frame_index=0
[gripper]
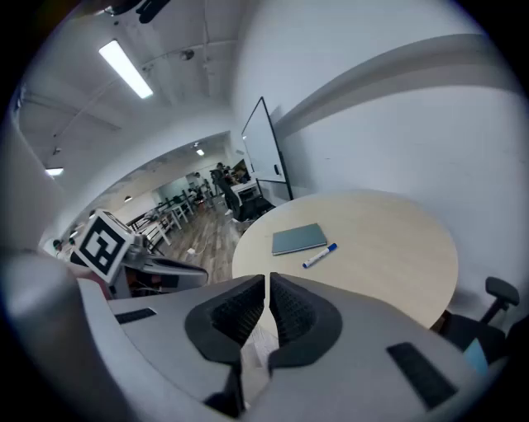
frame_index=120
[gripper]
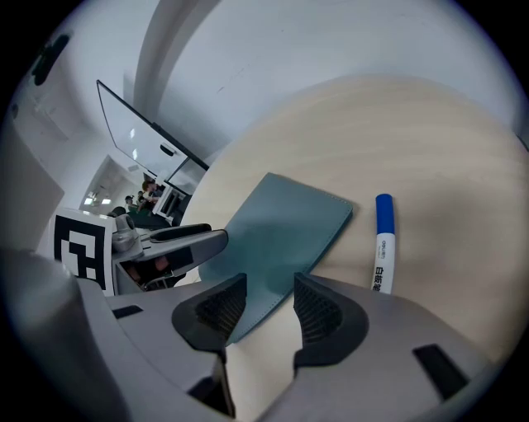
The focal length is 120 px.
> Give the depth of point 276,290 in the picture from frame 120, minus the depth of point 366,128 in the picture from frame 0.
-51.3 centimetres
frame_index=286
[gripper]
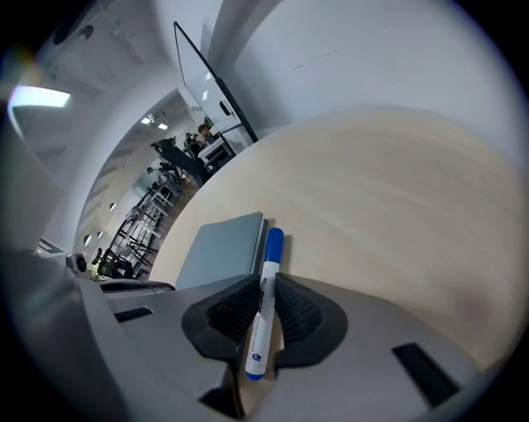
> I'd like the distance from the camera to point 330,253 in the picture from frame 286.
about 10.3 centimetres
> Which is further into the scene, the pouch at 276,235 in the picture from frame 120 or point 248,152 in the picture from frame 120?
point 248,152 in the picture from frame 120
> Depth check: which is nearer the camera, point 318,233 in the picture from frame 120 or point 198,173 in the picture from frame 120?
point 318,233 in the picture from frame 120
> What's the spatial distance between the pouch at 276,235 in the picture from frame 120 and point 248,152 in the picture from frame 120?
about 30.2 centimetres
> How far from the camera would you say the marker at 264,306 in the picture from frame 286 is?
about 9.8 centimetres
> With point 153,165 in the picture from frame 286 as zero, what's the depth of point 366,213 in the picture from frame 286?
about -350.9 centimetres
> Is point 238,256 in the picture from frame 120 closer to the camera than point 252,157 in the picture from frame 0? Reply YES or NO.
YES
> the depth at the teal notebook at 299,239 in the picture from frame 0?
about 55.8 centimetres
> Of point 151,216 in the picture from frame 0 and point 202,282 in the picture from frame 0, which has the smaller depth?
point 202,282 in the picture from frame 0
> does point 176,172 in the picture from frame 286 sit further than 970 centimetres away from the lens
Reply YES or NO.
NO
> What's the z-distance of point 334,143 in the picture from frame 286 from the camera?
about 21.7 centimetres
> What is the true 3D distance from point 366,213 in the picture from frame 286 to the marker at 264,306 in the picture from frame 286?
about 13.5 centimetres
